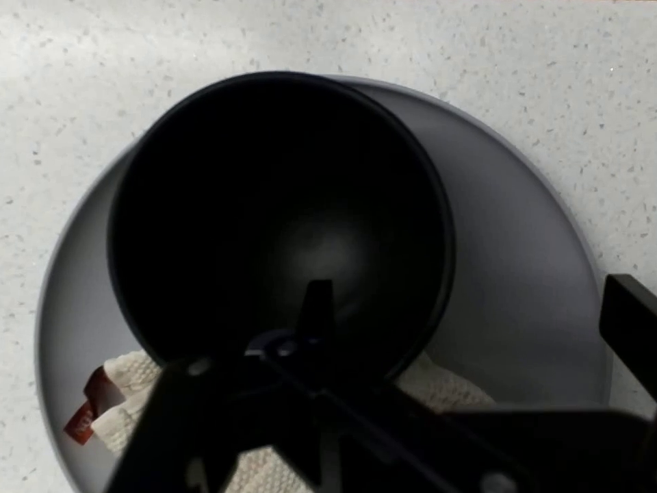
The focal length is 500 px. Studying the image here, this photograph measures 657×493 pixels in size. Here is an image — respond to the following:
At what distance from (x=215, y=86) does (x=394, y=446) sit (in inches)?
5.54

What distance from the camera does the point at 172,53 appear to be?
0.234m

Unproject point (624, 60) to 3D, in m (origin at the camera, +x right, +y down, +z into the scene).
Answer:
(0.136, -0.086, 0.220)

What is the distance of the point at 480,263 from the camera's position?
0.234 metres

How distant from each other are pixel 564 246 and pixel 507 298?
0.036 metres

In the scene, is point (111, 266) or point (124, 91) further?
point (124, 91)

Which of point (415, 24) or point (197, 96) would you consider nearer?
point (197, 96)

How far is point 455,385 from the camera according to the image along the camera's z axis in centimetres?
23.7

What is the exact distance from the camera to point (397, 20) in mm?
225

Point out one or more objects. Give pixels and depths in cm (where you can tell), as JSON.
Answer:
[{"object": "cloth", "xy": [126, 418]}, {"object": "bowl", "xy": [261, 192], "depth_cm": 22.8}]

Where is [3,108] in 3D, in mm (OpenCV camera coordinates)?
(-147, -63, 243)

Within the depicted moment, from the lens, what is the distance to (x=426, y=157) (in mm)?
176

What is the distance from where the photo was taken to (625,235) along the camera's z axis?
230 mm

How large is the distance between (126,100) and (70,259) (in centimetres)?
7.8

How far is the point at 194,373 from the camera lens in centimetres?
10.9

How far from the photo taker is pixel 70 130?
0.793 ft

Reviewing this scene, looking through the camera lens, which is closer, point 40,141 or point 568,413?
point 568,413

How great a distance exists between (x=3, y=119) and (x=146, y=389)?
0.462ft
